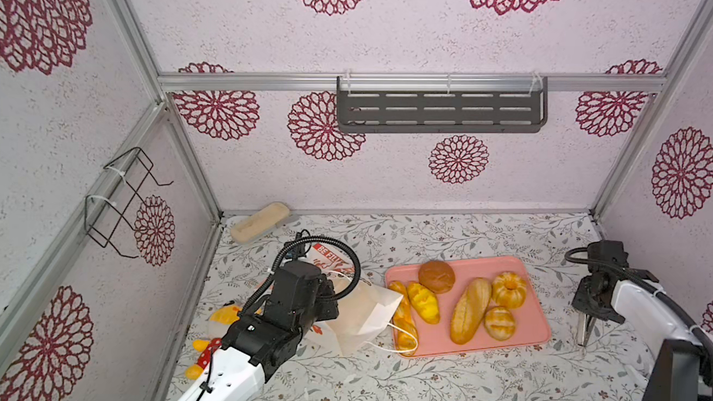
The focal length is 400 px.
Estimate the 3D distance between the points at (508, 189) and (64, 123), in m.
1.070
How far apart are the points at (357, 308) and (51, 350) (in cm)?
56.5
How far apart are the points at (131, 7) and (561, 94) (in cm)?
97.3
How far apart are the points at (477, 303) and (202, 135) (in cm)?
83.4
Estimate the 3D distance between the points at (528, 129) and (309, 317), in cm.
67.2
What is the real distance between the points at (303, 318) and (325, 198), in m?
0.681
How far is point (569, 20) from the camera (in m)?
0.860
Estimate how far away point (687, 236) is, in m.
0.922
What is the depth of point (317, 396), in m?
0.890
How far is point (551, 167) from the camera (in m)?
1.174
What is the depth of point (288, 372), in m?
0.922
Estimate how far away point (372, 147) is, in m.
1.114
